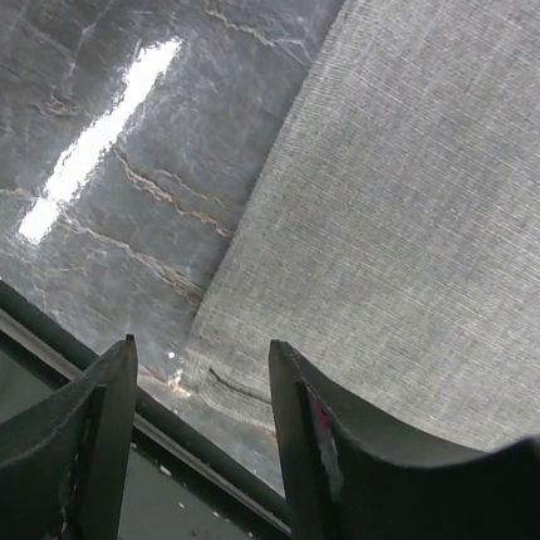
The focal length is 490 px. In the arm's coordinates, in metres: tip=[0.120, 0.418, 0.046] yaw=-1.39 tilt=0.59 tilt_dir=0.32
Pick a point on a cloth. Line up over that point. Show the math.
Cloth: at (425, 239)
Where the gripper would land: (211, 315)
Error right in the image ≈ 0.071 m
Error up in the image ≈ 0.030 m
Image right, in the arm's axes = (cos(yaw), sin(yaw)) = (cos(-1.39), sin(-1.39)) = (0.180, -0.984)
Image up, in the arm's axes = (-sin(yaw), cos(yaw)) = (0.984, 0.180)
Move = error right × image right + error up × image up = 0.071 × (0.180, -0.984) + 0.030 × (0.984, 0.180) = (0.042, -0.064) m
Target = tip + move = (0.120, 0.418) + (0.042, -0.064) = (0.162, 0.354) m
Length of the move = √(0.042² + (-0.064)²) = 0.077 m
Lined up to begin with (within 0.02 m)? 0.077 ≥ 0.02, so no
